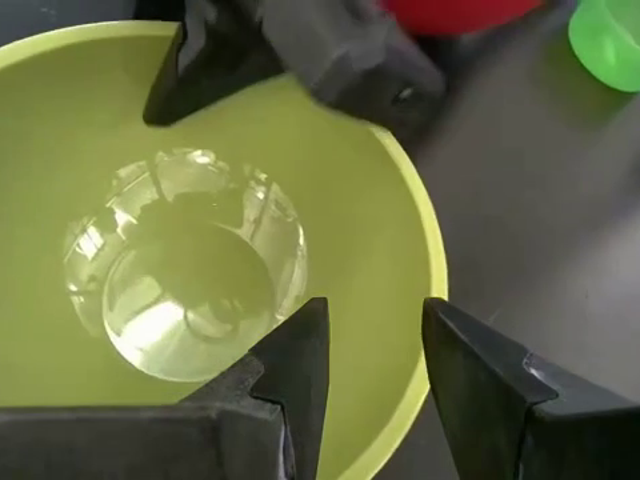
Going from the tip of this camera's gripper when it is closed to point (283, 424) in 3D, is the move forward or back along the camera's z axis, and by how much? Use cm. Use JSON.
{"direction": "back", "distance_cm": 5.0}

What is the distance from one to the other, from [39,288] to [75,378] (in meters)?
0.039

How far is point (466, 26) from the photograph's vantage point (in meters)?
0.275

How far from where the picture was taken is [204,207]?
0.215 meters

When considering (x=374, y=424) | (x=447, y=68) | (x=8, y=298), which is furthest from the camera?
(x=447, y=68)

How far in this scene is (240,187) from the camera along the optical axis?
0.216m

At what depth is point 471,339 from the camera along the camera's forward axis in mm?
79

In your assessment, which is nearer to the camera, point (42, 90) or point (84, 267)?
point (42, 90)

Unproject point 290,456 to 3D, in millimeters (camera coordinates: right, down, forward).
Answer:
(-4, 32, 63)

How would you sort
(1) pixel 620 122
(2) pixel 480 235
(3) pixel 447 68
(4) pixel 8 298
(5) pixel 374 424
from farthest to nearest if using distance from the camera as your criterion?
(1) pixel 620 122 > (3) pixel 447 68 > (2) pixel 480 235 > (4) pixel 8 298 > (5) pixel 374 424

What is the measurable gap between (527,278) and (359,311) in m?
0.145

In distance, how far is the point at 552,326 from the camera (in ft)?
0.874

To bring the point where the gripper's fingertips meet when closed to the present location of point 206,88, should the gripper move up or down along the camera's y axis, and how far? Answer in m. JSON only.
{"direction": "up", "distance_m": 0.079}

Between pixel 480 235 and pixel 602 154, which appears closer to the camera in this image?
pixel 480 235

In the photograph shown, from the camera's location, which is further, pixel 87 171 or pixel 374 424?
pixel 87 171

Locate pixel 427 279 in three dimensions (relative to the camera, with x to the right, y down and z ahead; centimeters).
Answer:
(4.1, 1.5, 16.5)

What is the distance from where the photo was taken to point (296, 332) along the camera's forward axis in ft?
0.274

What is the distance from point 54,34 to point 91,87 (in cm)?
2.1

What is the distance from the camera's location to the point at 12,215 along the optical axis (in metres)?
0.171

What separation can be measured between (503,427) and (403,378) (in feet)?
0.307

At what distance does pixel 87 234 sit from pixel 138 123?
0.177ft

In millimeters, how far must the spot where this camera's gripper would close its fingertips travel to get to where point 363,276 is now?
85

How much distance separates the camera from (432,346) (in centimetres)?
9.5

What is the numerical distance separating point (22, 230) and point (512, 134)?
1.021 ft

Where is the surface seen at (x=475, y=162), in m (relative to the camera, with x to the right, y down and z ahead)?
(0.109, -0.054, 0.298)

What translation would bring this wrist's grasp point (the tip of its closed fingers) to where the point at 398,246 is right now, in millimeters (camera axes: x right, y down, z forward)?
(19, -18, 71)

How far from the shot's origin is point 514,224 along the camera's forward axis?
0.944 ft
